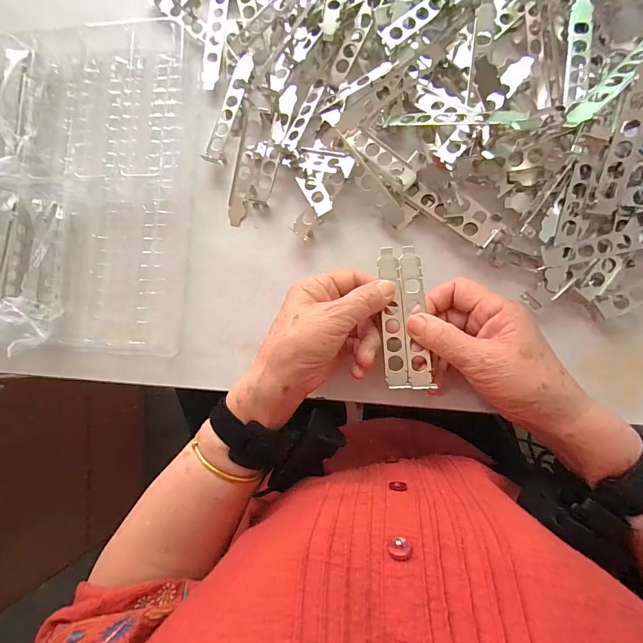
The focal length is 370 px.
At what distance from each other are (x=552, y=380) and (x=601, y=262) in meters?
0.138

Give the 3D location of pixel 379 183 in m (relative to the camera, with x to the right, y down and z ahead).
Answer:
(0.055, -0.129, 0.346)

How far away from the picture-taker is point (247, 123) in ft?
1.237

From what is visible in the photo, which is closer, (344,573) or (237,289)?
(344,573)

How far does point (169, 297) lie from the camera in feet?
1.253

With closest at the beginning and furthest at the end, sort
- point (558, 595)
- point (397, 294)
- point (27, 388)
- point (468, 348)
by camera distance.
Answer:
point (558, 595)
point (468, 348)
point (397, 294)
point (27, 388)

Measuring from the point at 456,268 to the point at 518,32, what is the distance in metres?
0.231

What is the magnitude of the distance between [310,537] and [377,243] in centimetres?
25.8

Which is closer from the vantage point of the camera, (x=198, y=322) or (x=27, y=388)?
(x=198, y=322)

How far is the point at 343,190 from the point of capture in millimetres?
354

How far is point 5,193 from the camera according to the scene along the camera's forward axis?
377 mm

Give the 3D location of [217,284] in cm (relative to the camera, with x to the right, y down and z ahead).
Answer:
(-10.5, -3.7, 37.3)

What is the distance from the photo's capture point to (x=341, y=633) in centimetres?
17.3

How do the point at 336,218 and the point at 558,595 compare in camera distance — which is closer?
the point at 558,595

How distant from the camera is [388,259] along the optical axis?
31.9 cm

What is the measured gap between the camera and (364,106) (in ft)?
1.136

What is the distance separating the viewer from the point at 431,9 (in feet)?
1.106

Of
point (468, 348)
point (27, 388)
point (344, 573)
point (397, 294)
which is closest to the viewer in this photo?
point (344, 573)

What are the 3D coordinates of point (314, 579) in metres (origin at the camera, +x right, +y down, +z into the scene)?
(-0.004, 0.134, 0.191)

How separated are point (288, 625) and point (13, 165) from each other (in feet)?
1.562

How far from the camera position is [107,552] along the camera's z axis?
29.6 cm

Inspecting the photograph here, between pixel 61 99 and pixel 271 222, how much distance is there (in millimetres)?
288

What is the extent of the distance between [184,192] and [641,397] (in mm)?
468
